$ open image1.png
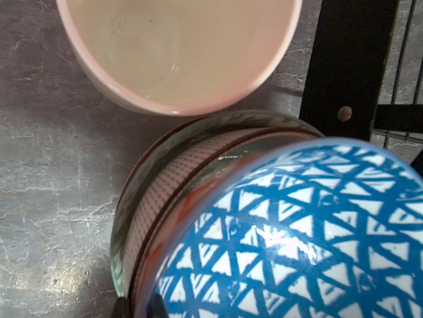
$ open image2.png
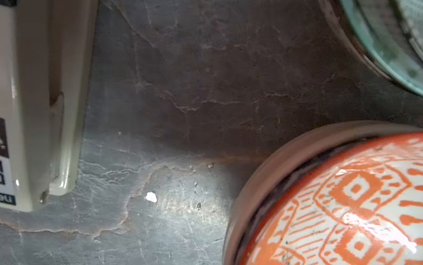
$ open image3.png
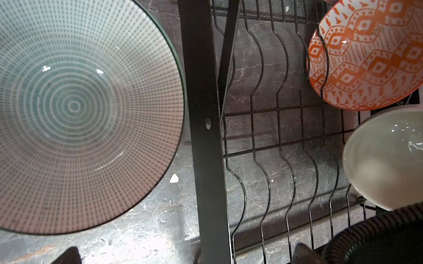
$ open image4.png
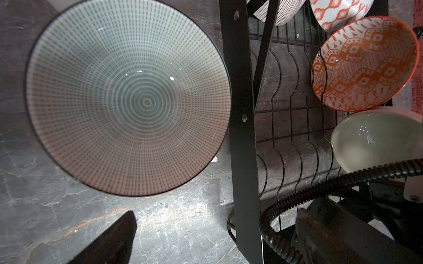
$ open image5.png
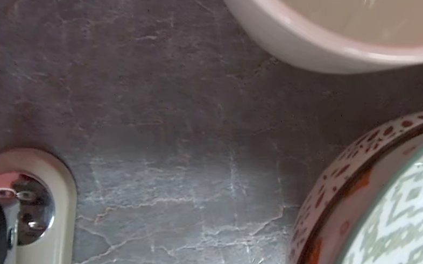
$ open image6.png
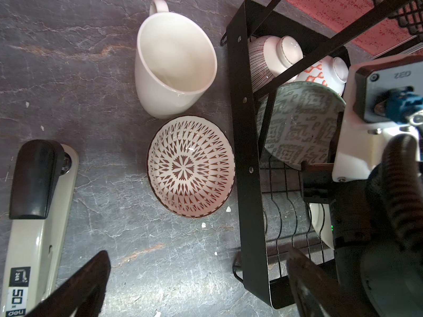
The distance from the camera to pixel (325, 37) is 369 mm.
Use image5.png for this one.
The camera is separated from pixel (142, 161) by 173 mm.
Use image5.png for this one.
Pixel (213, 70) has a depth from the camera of 166 mm.
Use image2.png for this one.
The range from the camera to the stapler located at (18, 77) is 109 mm.
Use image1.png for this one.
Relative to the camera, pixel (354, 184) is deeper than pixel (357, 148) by 24 mm.
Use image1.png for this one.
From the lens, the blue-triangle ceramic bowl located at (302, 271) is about 158 mm away.
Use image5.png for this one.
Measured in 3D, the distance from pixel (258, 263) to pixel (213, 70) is 86 mm.
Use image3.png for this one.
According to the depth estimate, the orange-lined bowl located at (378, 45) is 264 mm from the camera.
